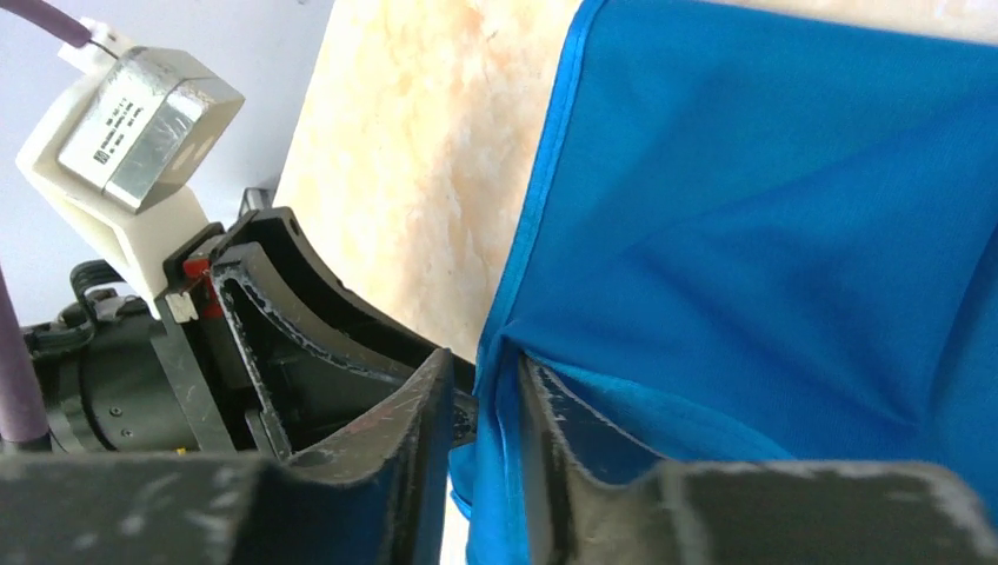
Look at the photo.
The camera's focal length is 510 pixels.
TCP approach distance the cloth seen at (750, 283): 1 cm
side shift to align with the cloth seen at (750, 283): right by 7 cm
